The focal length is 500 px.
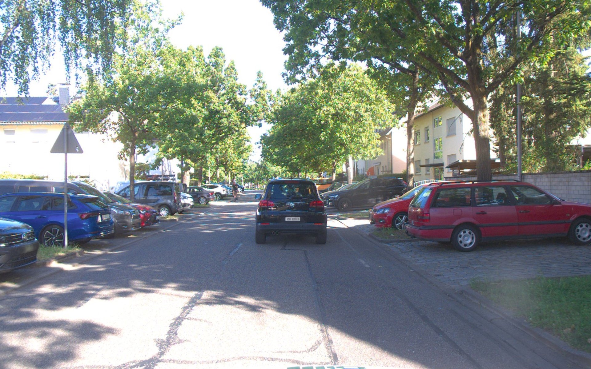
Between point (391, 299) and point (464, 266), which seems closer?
point (391, 299)

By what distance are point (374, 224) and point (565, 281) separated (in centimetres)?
995

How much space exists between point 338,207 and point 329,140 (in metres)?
12.1

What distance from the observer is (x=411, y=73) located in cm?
2197

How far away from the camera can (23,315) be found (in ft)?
22.5

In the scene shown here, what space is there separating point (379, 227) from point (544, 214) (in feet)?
19.0

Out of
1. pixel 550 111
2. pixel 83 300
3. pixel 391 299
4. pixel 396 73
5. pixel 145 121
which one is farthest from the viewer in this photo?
pixel 396 73

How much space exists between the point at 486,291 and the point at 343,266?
10.7 ft

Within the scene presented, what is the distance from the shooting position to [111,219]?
13.9m

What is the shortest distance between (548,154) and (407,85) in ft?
27.4

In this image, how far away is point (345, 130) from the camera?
36927mm

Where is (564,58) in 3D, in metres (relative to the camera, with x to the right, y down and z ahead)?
(8.79, -3.92, 16.56)

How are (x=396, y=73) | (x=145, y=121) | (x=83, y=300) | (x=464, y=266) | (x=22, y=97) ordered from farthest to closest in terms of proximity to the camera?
(x=396, y=73) > (x=145, y=121) > (x=22, y=97) > (x=464, y=266) > (x=83, y=300)

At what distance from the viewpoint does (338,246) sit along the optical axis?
12736mm

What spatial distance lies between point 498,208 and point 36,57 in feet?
35.3

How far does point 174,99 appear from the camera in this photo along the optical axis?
74.2ft

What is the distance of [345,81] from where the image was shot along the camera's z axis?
37.0 meters

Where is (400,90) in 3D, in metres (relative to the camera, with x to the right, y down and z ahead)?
(4.70, -4.07, 23.22)

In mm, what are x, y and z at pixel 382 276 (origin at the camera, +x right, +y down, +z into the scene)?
(1440, 1584, 8690)

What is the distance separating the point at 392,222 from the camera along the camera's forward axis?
51.3 ft

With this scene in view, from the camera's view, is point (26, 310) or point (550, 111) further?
point (550, 111)

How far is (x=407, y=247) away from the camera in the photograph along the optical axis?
12.3 metres

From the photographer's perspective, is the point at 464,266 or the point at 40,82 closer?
the point at 464,266
